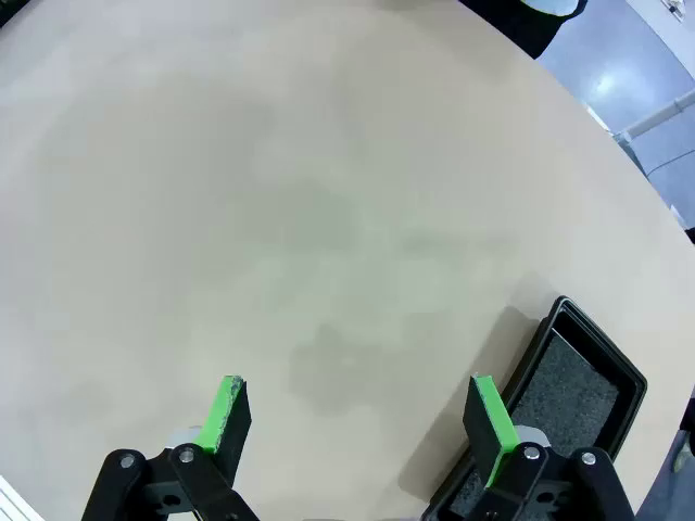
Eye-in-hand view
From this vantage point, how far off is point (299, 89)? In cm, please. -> 26.9 centimeters
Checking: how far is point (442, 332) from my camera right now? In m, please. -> 0.259 meters
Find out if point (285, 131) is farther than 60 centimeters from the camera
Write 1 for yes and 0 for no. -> 0
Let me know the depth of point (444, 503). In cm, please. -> 22.0 centimeters
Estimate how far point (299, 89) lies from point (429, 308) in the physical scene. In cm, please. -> 18.5 centimeters
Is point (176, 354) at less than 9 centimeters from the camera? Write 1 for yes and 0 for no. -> 0
